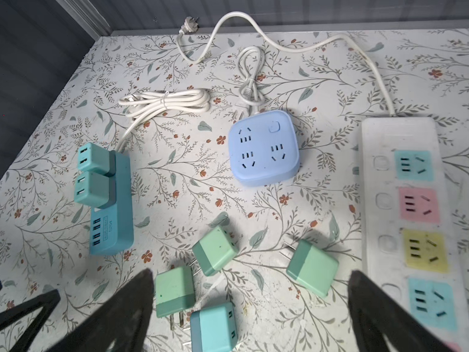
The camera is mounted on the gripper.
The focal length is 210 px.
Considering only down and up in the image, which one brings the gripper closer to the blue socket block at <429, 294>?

down

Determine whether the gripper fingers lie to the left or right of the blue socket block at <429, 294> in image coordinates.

left

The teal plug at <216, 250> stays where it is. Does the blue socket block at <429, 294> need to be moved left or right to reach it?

left

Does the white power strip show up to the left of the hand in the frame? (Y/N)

N.

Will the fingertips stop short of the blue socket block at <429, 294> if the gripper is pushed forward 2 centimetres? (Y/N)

Y.

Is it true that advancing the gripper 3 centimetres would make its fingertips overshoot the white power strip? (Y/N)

N.

